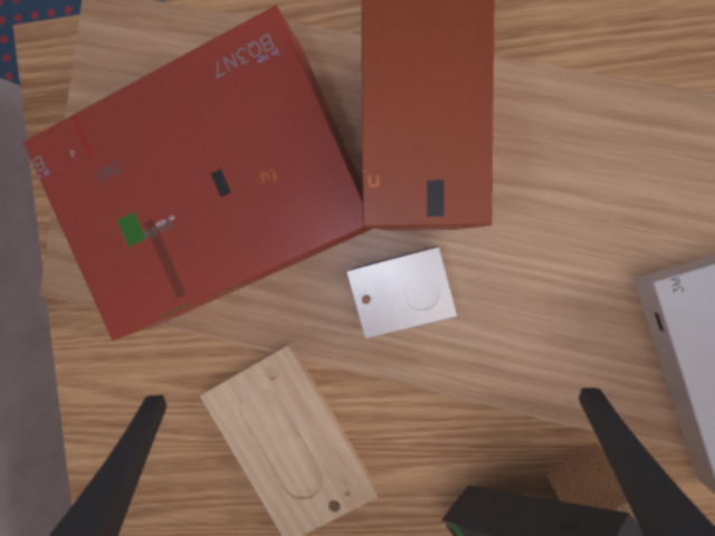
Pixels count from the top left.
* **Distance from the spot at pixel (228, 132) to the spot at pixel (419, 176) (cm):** 18
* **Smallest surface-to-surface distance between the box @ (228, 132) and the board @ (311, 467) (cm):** 6
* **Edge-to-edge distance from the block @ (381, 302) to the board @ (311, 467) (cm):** 7
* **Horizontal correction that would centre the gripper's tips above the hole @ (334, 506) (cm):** 21
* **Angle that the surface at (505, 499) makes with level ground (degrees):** 90
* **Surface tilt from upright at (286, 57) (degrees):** 90
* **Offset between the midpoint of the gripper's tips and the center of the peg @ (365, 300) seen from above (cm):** 3
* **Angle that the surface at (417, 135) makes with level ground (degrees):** 0
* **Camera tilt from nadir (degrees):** 8
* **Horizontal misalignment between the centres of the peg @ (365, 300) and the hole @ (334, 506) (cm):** 19
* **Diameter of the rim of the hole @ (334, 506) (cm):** 1
